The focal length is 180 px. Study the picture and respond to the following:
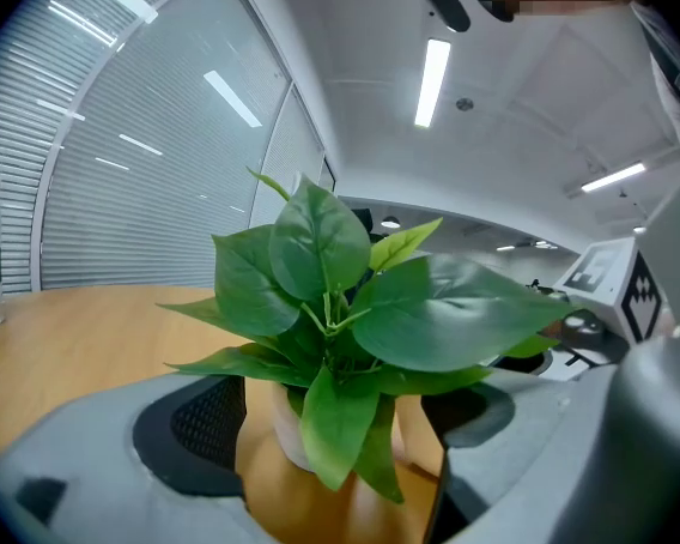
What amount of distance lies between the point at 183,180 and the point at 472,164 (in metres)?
4.087

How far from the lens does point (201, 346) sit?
0.239m

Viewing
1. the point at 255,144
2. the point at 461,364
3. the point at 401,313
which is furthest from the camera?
the point at 255,144

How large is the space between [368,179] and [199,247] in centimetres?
306.6

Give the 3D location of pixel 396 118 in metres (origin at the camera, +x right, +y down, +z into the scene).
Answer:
(0.978, -2.642, 2.489)

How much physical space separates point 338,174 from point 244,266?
3.337 meters

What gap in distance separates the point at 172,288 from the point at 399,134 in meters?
3.911

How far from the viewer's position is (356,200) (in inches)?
130.80

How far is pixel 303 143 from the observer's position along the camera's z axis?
1.648 metres

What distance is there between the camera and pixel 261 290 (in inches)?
3.97

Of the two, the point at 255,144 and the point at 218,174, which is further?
the point at 255,144

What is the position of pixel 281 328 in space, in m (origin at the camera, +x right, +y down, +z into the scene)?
(-0.033, 0.032, 0.098)

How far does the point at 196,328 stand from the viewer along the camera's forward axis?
28.8 centimetres

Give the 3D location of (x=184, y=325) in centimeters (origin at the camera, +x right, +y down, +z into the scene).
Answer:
(-30.8, 10.5, 28.5)

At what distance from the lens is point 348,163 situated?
3.152 m

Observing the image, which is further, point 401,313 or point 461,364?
point 401,313

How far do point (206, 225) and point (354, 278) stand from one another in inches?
41.54

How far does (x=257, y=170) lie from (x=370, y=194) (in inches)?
94.23

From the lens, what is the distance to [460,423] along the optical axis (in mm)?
60

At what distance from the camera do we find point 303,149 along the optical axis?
168.4cm

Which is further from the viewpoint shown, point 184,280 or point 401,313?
point 184,280

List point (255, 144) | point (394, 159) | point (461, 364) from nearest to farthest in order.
1. point (461, 364)
2. point (255, 144)
3. point (394, 159)

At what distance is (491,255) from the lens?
377.1cm
